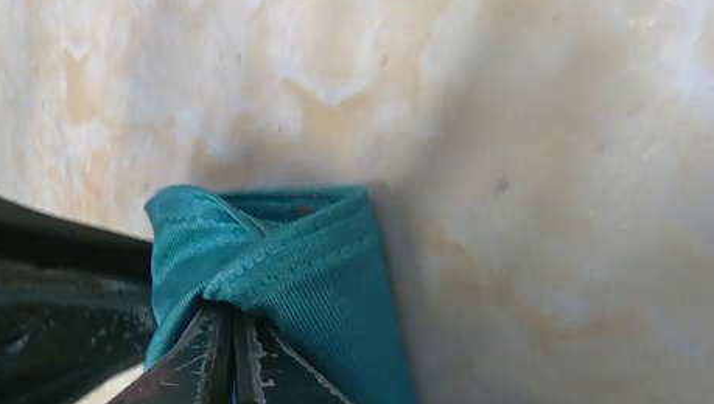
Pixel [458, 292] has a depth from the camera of 4.4 in.
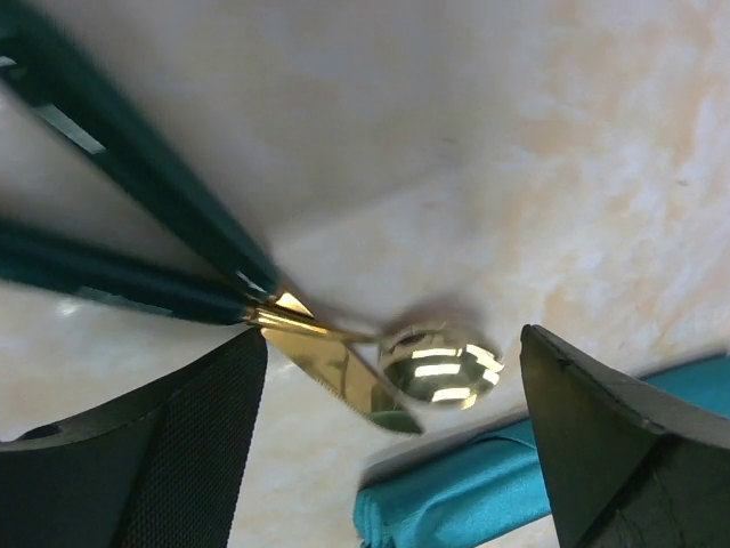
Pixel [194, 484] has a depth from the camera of 3.9 in.
